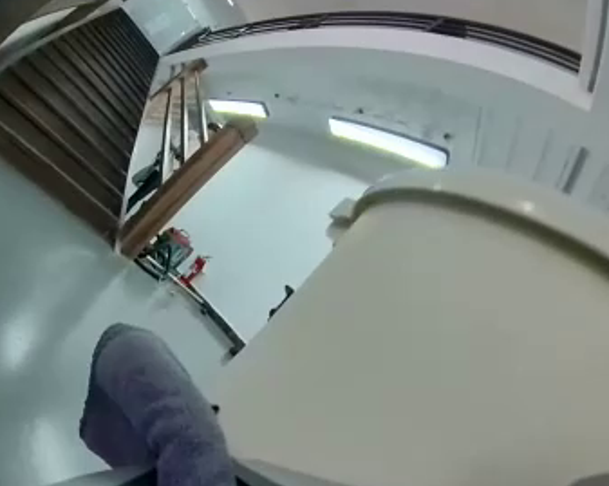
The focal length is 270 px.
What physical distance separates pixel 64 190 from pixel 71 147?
0.357 m

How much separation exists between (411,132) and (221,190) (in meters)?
2.332

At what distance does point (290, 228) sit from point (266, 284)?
68.3cm

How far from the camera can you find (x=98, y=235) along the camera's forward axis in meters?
1.342

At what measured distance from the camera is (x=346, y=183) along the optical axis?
319.0cm

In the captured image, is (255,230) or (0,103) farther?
(255,230)

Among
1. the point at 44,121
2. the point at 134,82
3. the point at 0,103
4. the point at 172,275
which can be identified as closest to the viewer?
the point at 0,103

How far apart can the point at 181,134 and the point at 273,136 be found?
6.808 ft

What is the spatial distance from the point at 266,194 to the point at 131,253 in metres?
2.064

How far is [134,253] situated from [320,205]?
6.603 ft

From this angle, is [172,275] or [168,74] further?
[168,74]

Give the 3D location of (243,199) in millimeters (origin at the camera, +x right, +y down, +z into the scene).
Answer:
(-737, -559, 3456)

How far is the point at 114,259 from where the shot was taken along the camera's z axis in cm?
129.9

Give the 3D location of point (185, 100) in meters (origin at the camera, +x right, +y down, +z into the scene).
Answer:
(-1.139, -1.597, 2.738)

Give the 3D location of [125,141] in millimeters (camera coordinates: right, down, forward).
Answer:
(-1479, -1003, 2118)

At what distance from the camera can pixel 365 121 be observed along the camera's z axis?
10.056 feet

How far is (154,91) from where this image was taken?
3386 mm

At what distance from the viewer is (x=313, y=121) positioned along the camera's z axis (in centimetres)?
360.1

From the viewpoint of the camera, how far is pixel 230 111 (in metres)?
3.928

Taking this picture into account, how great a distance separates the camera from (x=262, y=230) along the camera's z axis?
3.071m

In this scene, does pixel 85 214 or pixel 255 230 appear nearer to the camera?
pixel 85 214

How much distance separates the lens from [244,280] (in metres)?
2.715

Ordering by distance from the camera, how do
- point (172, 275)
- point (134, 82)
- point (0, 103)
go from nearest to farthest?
point (0, 103)
point (172, 275)
point (134, 82)
